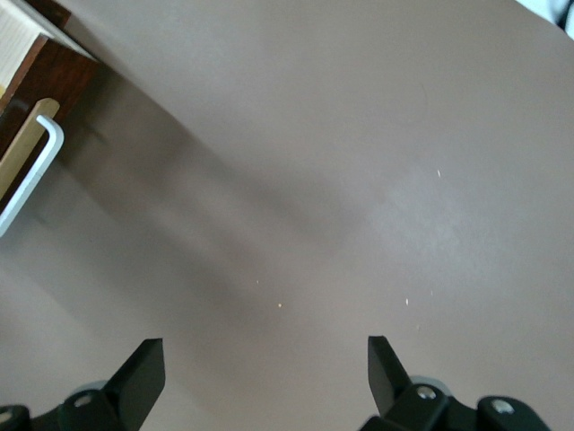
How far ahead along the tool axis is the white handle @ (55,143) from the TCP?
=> Roughly 23.6 centimetres ahead of the tips.
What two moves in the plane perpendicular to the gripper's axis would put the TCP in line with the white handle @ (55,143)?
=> Shift 24.7 centimetres left and 11.5 centimetres up.
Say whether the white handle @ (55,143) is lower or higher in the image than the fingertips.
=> In the image, the white handle @ (55,143) appears higher than the fingertips.
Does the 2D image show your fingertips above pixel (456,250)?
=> No.
